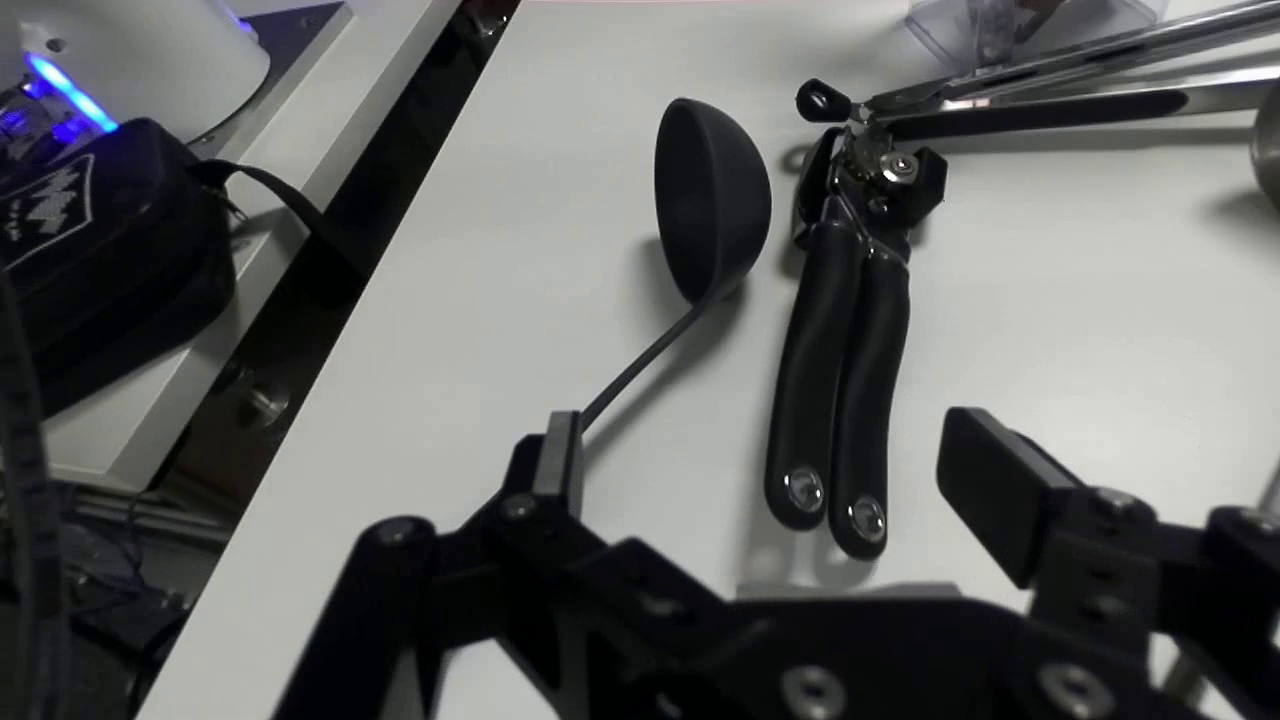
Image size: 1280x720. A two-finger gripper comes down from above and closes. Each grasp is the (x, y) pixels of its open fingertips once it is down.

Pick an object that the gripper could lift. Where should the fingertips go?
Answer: [[626, 197], [789, 137]]

